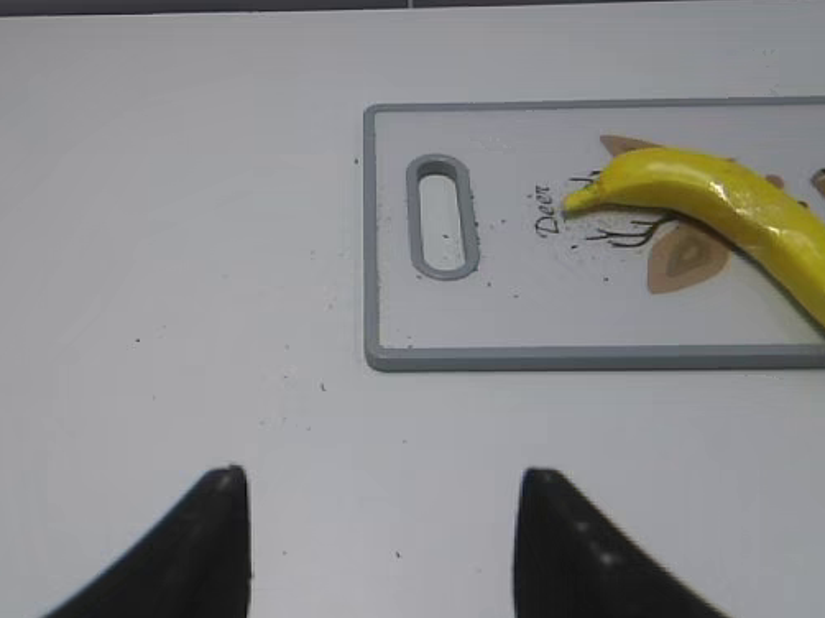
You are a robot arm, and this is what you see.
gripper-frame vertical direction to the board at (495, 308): down
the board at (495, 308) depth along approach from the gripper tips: 316 mm
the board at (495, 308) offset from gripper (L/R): 66 mm right
